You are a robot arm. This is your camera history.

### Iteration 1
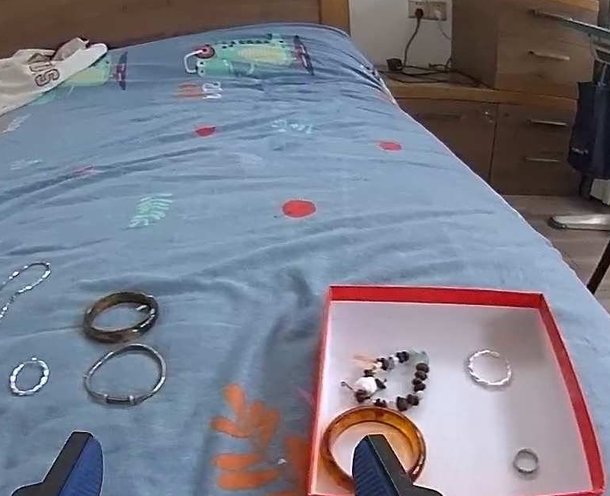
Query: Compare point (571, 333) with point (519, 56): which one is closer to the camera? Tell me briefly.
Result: Of point (571, 333) and point (519, 56), the one in front from the camera's view is point (571, 333).
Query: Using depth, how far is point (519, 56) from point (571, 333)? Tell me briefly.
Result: Going straight from point (519, 56) to point (571, 333) covers 149.5 cm.
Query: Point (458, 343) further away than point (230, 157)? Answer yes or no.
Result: No.
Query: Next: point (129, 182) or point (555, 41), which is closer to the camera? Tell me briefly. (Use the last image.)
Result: The nearer to the camera, of point (129, 182) and point (555, 41), is point (129, 182).

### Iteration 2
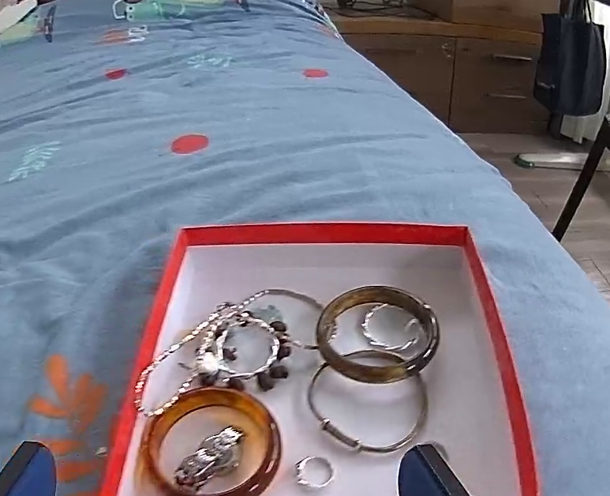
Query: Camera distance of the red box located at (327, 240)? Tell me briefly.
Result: The distance between the lens and the red box located at (327, 240) is 34.2 cm.
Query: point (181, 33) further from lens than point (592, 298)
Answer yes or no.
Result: Yes.

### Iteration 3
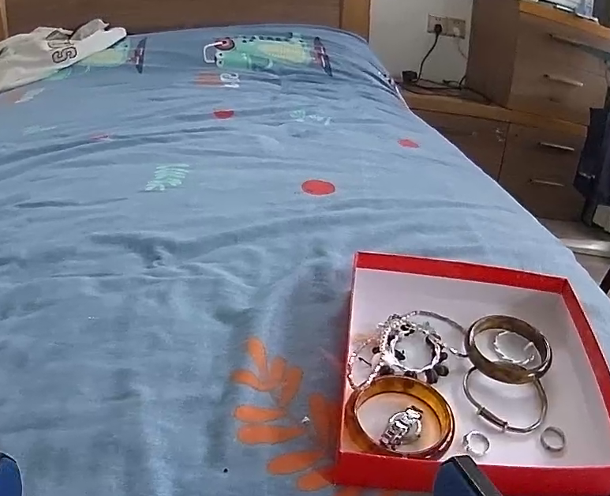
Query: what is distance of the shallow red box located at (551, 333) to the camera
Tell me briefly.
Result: Along the camera's viewing axis, the shallow red box located at (551, 333) is 38.9 cm out.
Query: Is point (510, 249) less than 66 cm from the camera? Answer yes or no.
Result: Yes.
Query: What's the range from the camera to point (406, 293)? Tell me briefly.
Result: Point (406, 293) sits 42.6 cm from the camera.
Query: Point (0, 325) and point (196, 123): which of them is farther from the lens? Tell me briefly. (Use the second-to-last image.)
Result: Seen from the camera, of point (0, 325) and point (196, 123) the further one is point (196, 123).
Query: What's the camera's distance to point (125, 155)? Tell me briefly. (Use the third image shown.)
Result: Relative to the camera, point (125, 155) sits at a depth of 70.2 cm.
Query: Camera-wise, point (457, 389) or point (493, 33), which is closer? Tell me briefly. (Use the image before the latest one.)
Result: Checking point (457, 389) against point (493, 33), the one with less depth is point (457, 389).
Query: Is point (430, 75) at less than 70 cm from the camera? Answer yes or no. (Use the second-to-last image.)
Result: No.
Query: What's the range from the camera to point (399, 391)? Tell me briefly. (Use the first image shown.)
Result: Point (399, 391) has a depth from the camera of 37.4 cm.
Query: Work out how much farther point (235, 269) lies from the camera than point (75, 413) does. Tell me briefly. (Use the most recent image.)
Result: The range offset of point (235, 269) beyond point (75, 413) is 16.5 cm.
